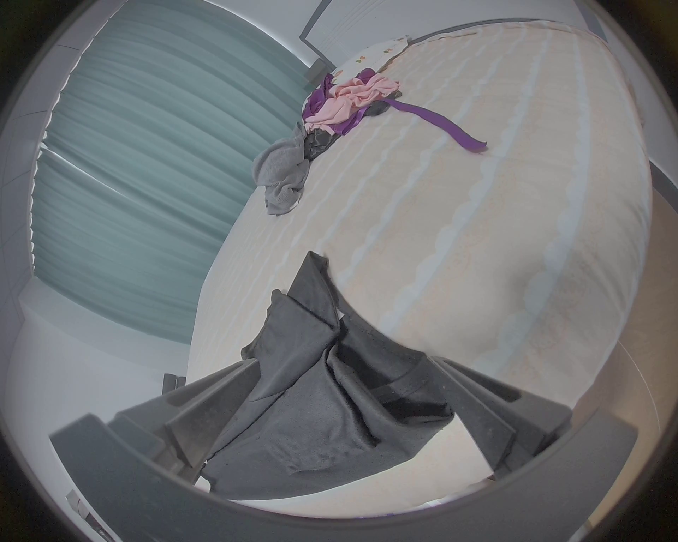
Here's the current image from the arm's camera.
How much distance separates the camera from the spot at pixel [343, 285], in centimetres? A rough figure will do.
20
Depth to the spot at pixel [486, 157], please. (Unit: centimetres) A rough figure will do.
13
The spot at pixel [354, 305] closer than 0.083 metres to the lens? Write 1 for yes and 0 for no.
0
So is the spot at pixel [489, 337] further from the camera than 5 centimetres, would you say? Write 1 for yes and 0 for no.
1
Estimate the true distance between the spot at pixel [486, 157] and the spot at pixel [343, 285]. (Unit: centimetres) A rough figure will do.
20
